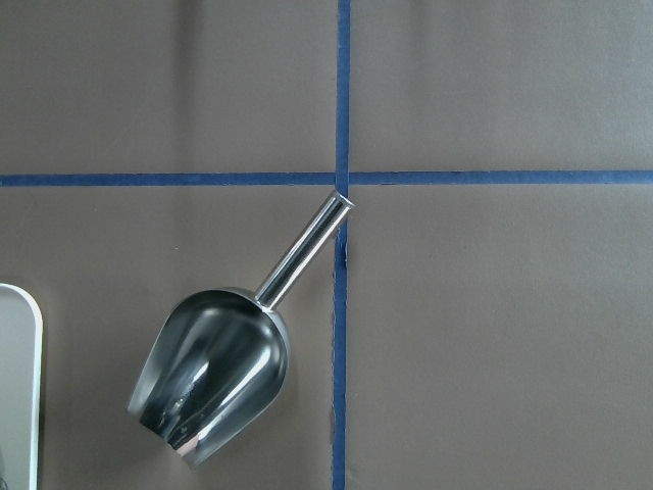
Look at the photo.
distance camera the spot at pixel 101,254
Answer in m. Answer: 0.390 m
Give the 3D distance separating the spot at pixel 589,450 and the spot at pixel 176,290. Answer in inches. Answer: 13.5 in
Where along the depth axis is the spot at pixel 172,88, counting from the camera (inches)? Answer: 15.4 in
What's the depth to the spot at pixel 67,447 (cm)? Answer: 38.6 cm
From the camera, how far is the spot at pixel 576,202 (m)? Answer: 0.362 m
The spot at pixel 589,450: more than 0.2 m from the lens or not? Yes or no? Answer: Yes
